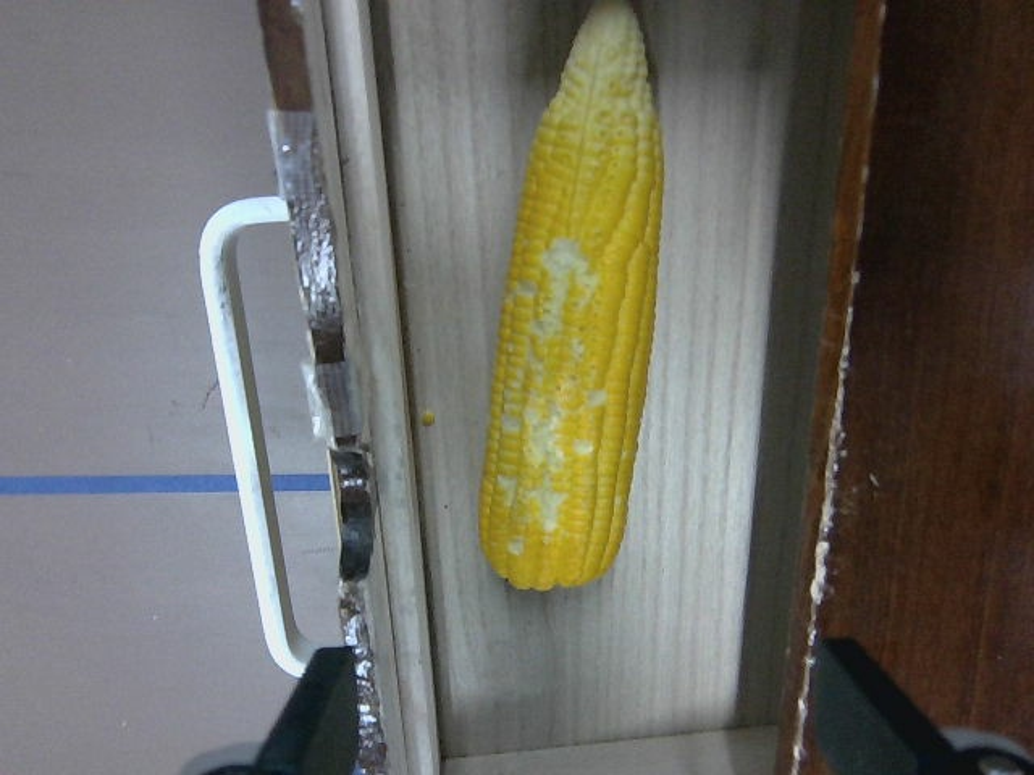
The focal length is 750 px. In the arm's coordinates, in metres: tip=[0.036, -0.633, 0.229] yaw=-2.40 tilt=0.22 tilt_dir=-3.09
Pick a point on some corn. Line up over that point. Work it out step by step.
Corn: at (575, 330)
Going straight down, the gripper lands at: (518, 510)
Offset right in the image ≈ 0.018 m
Offset up in the image ≈ 0.058 m
Image right, in the arm's axes = (cos(yaw), sin(yaw)) = (cos(-2.40), sin(-2.40)) = (-0.737, -0.675)
Image up, in the arm's axes = (-sin(yaw), cos(yaw)) = (0.675, -0.737)
Move = offset right * image right + offset up * image up = 0.018 * (-0.737, -0.675) + 0.058 * (0.675, -0.737) = (0.026, -0.055) m
Goal = tip + move = (0.036, -0.633) + (0.026, -0.055) = (0.062, -0.688) m
Length of the move = sqrt(0.026^2 + (-0.055)^2) = 0.061 m
Lined up already (within 0.02 m)? 0.061 >= 0.02, so no
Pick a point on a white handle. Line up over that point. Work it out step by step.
White handle: at (288, 646)
Going straight down, the gripper lands at: (518, 510)
Offset right in the image ≈ -0.079 m
Offset up in the image ≈ -0.052 m
Image right, in the arm's axes = (cos(yaw), sin(yaw)) = (cos(-2.40), sin(-2.40)) = (-0.737, -0.675)
Image up, in the arm's axes = (-sin(yaw), cos(yaw)) = (0.675, -0.737)
Move = offset right * image right + offset up * image up = -0.079 * (-0.737, -0.675) + (-0.052) * (0.675, -0.737) = (0.023, 0.092) m
Goal = tip + move = (0.036, -0.633) + (0.023, 0.092) = (0.059, -0.541) m
Length of the move = sqrt(0.023^2 + 0.092^2) = 0.095 m
Lined up already (within 0.02 m)? 0.095 >= 0.02, so no
